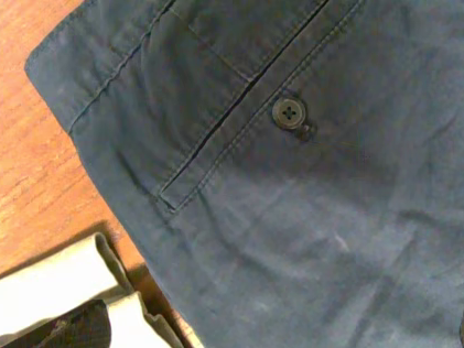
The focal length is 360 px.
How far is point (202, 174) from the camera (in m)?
0.171
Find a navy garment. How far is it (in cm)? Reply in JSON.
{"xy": [321, 240], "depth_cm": 16.7}
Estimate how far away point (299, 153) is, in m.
0.165
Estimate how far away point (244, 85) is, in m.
0.166
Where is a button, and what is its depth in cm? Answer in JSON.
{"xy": [289, 108], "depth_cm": 16.5}
